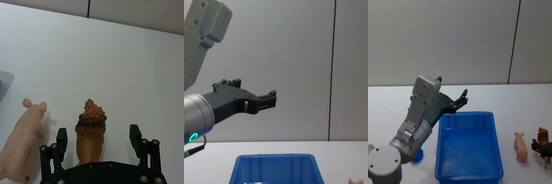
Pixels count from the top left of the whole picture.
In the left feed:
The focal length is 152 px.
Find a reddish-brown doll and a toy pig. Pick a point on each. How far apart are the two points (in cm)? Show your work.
Reddish-brown doll: pixel (91, 134), depth ≈ 16.0 cm
Toy pig: pixel (22, 143), depth ≈ 14.9 cm
Offset across the image ≈ 6.9 cm
Depth offset = 16.0 − 14.9 = 1.1 cm
Straight-line distance = √(offset across the image² + depth offset²) = √(6.9² + 1.1²) = 7.0 cm
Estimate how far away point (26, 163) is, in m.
0.147
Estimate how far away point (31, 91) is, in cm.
24.7
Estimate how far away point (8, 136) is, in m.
0.198
